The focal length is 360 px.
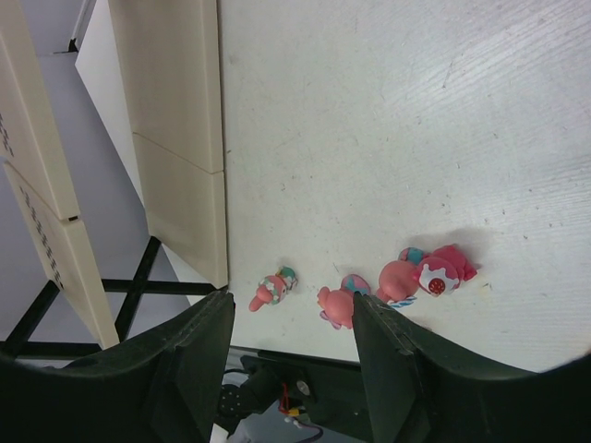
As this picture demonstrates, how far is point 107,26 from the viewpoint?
0.63 meters

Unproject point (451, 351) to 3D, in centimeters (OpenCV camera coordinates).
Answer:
(1.7, 1.4, 3.8)

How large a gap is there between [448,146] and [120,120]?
0.66 meters

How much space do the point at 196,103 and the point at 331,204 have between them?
0.773 ft

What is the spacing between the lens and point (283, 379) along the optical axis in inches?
25.77

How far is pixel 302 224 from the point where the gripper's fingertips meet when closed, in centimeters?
33.0

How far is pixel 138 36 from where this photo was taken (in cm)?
52.9

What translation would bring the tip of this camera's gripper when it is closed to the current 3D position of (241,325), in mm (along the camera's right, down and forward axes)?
(-14, 15, -33)

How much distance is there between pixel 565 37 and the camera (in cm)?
23.5

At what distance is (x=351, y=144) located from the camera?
1.249ft

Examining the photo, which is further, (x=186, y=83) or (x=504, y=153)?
(x=186, y=83)

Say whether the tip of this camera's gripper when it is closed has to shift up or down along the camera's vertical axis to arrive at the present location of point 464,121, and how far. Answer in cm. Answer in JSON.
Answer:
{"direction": "up", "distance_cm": 10.0}

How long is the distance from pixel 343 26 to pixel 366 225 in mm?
203

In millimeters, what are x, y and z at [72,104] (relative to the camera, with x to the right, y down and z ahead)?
(-492, -257, 799)

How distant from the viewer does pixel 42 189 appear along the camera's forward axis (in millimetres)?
411

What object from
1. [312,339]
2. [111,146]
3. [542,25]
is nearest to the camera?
[542,25]

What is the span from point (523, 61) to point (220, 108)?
355mm

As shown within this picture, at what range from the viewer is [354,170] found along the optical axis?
1.279 ft

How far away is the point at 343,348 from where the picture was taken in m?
0.11

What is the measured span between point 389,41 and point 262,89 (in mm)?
172

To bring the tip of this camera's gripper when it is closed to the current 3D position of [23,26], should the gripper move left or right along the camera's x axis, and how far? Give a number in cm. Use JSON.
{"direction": "left", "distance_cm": 22.8}

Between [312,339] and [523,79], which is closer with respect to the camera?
[523,79]

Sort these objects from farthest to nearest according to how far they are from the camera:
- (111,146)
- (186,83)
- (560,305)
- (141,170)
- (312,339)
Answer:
(111,146)
(141,170)
(312,339)
(186,83)
(560,305)

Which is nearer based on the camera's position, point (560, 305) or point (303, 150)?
point (560, 305)

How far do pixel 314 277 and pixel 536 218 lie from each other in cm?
28.4

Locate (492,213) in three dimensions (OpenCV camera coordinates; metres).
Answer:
(0.169, -0.006, 0.307)

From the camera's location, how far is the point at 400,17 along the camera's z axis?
0.30 metres
